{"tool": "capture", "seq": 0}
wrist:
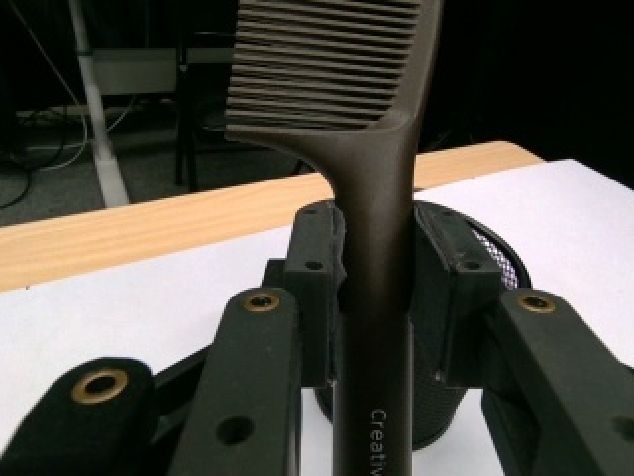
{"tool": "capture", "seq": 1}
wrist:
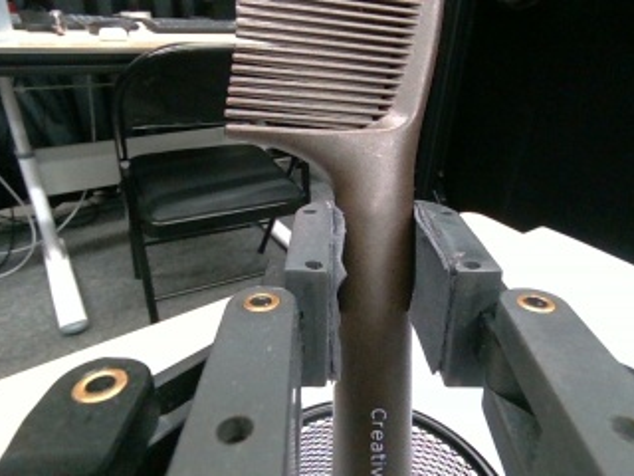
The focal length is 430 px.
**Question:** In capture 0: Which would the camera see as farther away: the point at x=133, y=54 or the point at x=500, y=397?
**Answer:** the point at x=133, y=54

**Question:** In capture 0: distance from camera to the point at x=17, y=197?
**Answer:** ~1.39 metres

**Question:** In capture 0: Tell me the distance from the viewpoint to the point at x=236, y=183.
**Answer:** ~1.58 metres

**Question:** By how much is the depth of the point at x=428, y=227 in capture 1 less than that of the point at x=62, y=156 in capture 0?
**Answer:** 1.51 metres

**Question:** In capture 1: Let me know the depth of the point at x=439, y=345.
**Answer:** ~0.08 metres

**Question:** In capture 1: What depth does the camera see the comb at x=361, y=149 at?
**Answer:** ~0.10 metres

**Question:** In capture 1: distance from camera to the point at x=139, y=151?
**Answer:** ~1.33 metres

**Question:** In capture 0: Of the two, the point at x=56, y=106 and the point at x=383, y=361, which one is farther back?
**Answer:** the point at x=56, y=106

